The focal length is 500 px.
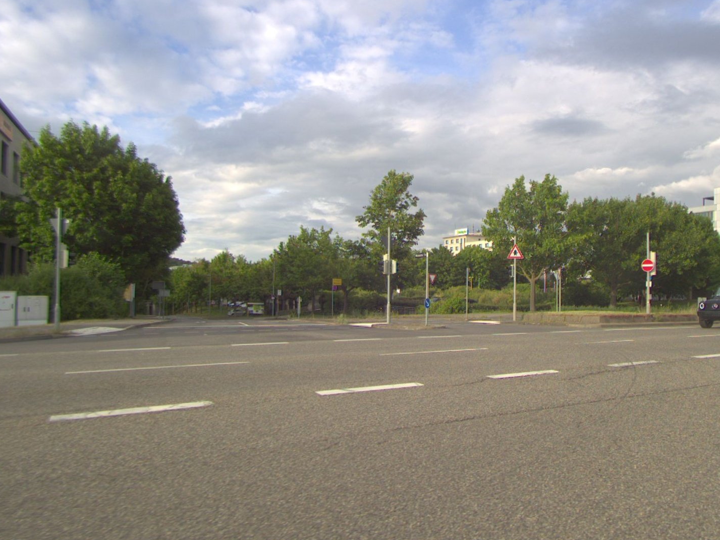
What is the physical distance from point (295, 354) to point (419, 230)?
1556 inches

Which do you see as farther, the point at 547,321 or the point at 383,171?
the point at 383,171

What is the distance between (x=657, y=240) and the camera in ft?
128

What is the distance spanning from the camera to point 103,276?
31.5 meters

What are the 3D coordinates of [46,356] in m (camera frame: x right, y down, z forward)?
(-6.11, 1.64, 10.34)

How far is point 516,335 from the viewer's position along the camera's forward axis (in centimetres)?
1460

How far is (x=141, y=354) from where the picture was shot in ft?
34.8

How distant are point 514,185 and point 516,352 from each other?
103 feet

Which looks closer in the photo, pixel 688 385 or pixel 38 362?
pixel 688 385

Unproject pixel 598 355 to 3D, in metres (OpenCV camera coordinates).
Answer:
(5.00, 1.71, 9.99)

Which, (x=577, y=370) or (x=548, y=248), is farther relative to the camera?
(x=548, y=248)

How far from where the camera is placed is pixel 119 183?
33.4 metres

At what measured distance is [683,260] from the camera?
37407 millimetres

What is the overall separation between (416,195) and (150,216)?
23552 mm

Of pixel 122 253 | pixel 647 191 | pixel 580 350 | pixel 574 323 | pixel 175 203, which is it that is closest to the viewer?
pixel 580 350

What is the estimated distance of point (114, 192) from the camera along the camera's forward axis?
33364 millimetres

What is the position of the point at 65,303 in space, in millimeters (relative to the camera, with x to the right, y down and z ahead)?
(-14808, 1636, 26633)

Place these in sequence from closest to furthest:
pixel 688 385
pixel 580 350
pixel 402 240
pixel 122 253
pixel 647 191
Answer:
pixel 688 385
pixel 580 350
pixel 122 253
pixel 402 240
pixel 647 191

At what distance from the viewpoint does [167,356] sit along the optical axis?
10152mm

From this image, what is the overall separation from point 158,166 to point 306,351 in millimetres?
34204

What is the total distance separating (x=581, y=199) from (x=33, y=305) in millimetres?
41727

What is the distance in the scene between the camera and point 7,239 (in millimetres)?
39278

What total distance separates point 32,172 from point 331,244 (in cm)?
2764
